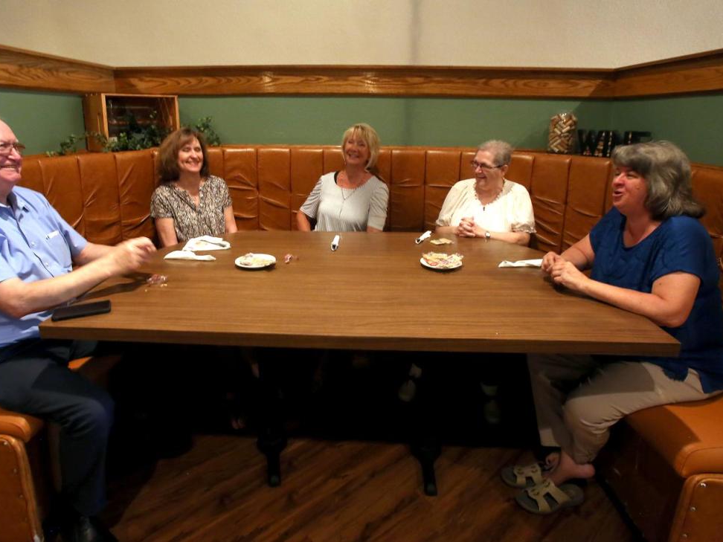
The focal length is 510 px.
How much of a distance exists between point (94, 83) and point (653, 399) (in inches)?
133

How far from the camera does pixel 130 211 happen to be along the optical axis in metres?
2.79

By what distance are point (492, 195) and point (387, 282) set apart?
3.74ft

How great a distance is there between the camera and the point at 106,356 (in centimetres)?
190

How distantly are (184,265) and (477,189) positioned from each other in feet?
4.88

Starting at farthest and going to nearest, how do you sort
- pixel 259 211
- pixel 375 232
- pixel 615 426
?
pixel 259 211, pixel 375 232, pixel 615 426

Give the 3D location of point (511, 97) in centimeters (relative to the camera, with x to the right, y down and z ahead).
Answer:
(96, -112, 334)

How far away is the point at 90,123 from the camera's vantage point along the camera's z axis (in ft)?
9.76

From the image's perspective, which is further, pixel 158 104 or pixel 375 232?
pixel 158 104

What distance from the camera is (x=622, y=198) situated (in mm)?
1650

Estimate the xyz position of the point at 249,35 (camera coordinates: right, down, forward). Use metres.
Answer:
(-0.76, -1.60, 3.41)

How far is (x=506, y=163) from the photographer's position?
95.5 inches

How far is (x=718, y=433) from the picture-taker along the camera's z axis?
145 cm

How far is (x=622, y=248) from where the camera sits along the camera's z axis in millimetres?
1745

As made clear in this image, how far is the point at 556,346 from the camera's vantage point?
123cm

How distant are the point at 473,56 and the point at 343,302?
8.46ft

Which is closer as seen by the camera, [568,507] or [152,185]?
[568,507]

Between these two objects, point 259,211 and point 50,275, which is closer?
point 50,275

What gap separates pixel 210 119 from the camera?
3424 mm

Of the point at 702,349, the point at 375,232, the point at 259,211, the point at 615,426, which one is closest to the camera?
the point at 702,349

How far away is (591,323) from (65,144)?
8.70 ft

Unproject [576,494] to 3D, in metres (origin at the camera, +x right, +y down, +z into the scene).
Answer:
(0.75, 0.79, 1.83)

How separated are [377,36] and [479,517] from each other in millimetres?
2908
